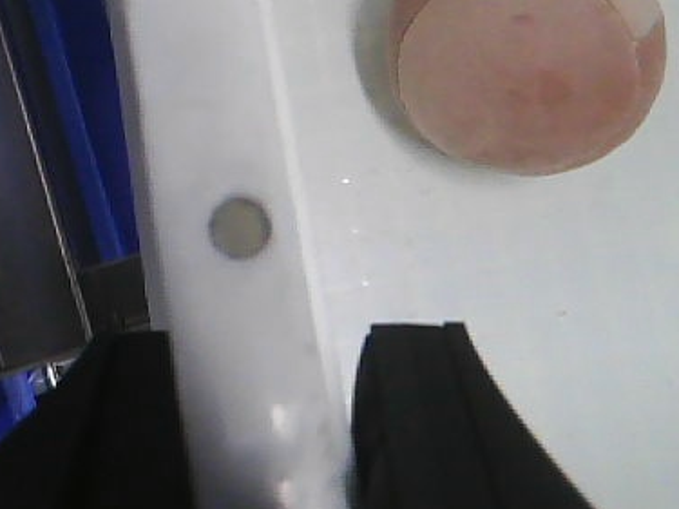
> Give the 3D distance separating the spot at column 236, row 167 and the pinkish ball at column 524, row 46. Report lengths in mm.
212
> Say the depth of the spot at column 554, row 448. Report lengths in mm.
325
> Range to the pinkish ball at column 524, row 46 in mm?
282
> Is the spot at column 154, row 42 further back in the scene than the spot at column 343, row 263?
Nope.
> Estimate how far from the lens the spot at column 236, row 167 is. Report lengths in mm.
89
